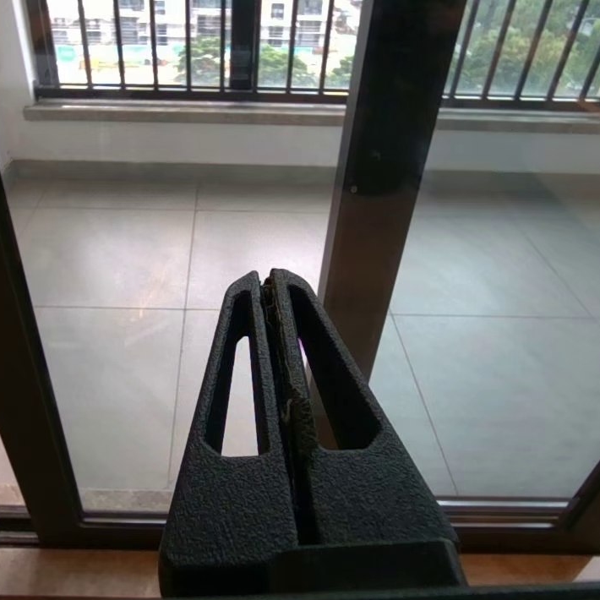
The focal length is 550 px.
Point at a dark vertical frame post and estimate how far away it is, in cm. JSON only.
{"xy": [410, 28], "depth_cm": 48.4}
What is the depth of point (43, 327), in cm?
70.5
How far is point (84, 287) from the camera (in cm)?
66.4
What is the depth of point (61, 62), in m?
0.496
